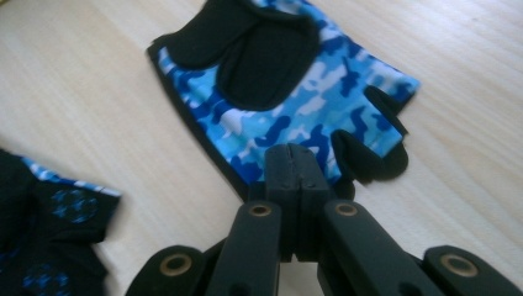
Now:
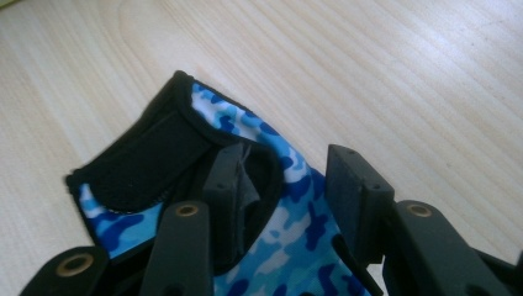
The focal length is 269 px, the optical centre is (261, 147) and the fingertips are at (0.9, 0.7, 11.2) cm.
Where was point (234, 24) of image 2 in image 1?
out of view
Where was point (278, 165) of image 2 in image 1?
[314, 27]
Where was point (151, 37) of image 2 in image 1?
out of view
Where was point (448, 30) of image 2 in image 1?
out of view
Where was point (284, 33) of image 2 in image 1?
out of view
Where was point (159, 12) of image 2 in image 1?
out of view
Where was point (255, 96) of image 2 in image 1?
out of view
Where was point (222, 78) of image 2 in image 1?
out of view
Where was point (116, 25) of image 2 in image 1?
out of view
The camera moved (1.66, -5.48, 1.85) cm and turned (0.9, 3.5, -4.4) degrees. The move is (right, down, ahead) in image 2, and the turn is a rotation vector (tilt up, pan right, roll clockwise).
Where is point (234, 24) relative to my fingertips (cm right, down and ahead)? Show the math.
In image 1: out of view, so can't triangulate
Estimated depth: about 15.4 cm
Right of the camera = (x - centre x) * depth / focal length = (234 - 261) * 15.4 / 269 = -1.5 cm
Down from the camera = (y - centre y) * depth / focal length = (24 - 147) * 15.4 / 269 = -7.0 cm
From the fingertips = (right, down, depth) - fingertips = (-1.5, -7.0, 15.4) - (0.9, 0.7, 11.2) = (-2.4, -7.7, 4.2) cm
Between the fingers? no
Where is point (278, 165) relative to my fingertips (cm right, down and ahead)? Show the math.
In image 1: (314, 27)
Lens distortion: small
Without the rotation = (314, 27) rotated by (-0.9, -3.5, 4.4) degrees = (306, 37)
Shift in y = 37 - 165 = -128 px
Pixels from centre = 37 - 147 = -110 px
Depth = (focal length * move down - pixels from centre * move ahead) / shift = (269 * (-5.48) - (-110) * 1.85) / (-128) = (-1474.12 - (-203.5)) / (-128) = -1270.62 / (-128) = 9.9 cm
Right of the camera = (x - centre x) * depth / focal length = (278 - 261) * 9.9 / 269 = 0.6 cm
Down from the camera = (y - centre y) * depth / focal length = (165 - 147) * 9.9 / 269 = 0.7 cm
From the fingertips = (right, down, depth) - fingertips = (0.6, 0.7, 9.9) - (0.9, 0.7, 11.2) = (-0.3, 0.0, -1.3) cm
Between the fingers? yes
